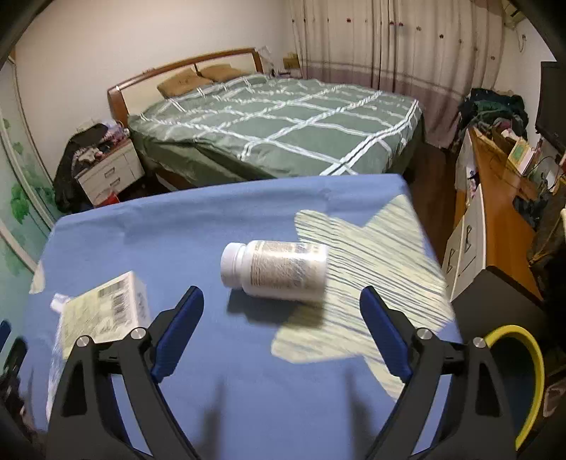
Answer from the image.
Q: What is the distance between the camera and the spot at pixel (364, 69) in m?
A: around 2.037 m
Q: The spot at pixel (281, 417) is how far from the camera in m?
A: around 0.117 m
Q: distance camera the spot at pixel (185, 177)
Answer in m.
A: around 1.070 m
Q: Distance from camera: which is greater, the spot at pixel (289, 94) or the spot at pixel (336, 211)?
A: the spot at pixel (289, 94)
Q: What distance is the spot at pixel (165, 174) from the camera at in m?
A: around 1.284 m
